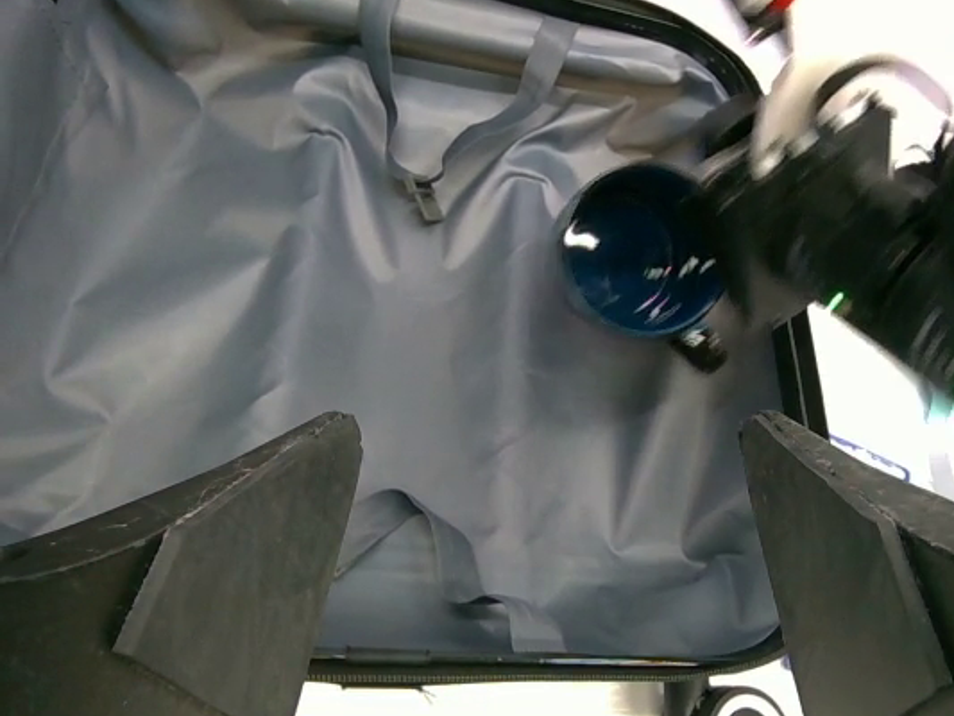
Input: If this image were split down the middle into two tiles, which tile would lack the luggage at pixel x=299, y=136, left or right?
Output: right
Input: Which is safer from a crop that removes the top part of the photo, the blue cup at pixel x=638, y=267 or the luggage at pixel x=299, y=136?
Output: the blue cup
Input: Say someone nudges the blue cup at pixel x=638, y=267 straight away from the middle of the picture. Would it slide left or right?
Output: right
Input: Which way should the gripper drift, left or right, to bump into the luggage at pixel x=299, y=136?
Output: left
